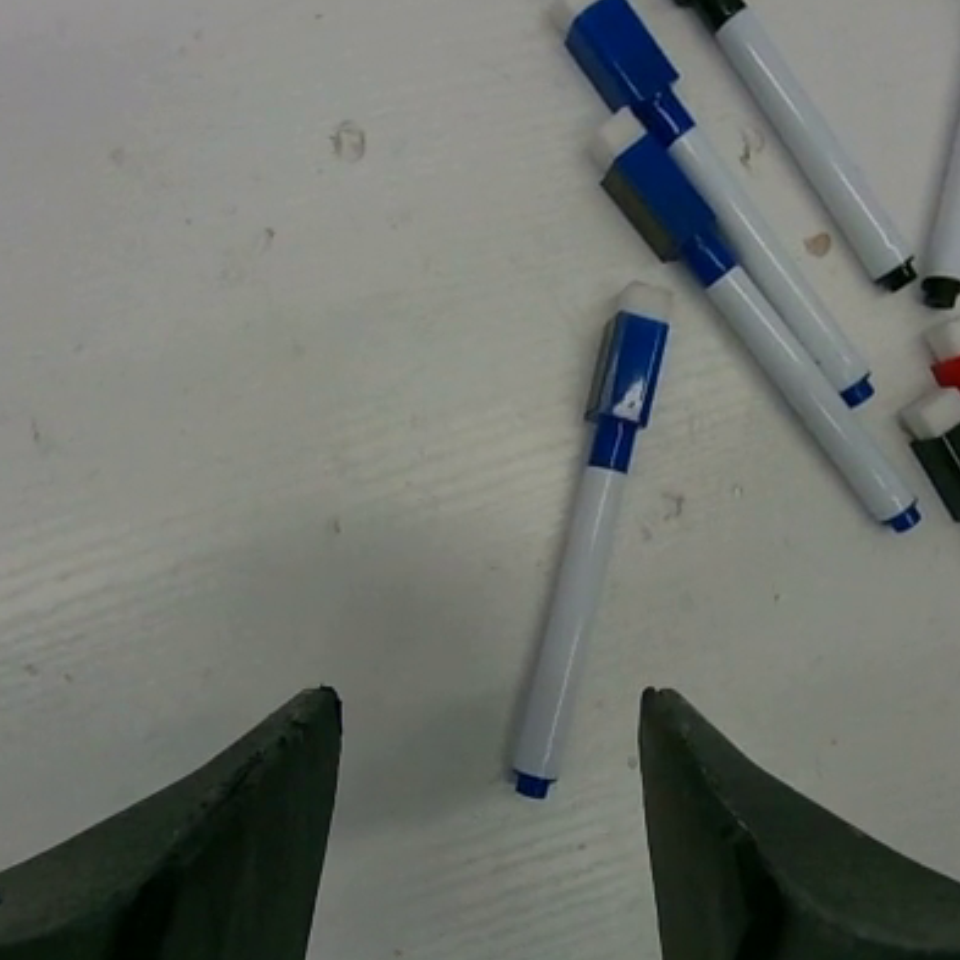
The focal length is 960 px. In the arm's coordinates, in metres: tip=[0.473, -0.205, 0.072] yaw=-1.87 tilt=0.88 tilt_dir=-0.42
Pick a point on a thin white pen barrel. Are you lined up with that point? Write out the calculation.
Thin white pen barrel: at (792, 111)
Where the gripper would land, going straight down: (475, 666)
Offset right in the picture ≈ 0.069 m
Offset up in the picture ≈ 0.123 m
Picture right, in the arm's axes = (cos(yaw), sin(yaw)) = (cos(-1.87), sin(-1.87)) = (-0.295, -0.956)
Picture up, in the arm's axes = (-sin(yaw), cos(yaw)) = (0.956, -0.295)
Move = offset right × picture right + offset up × picture up = 0.069 × (-0.295, -0.956) + 0.123 × (0.956, -0.295) = (0.097, -0.102) m
Goal = tip + move = (0.473, -0.205) + (0.097, -0.102) = (0.570, -0.307) m
Length of the move = √(0.097² + (-0.102)²) = 0.141 m
Lined up (within 0.02 m)? 0.141 ≥ 0.02, so no
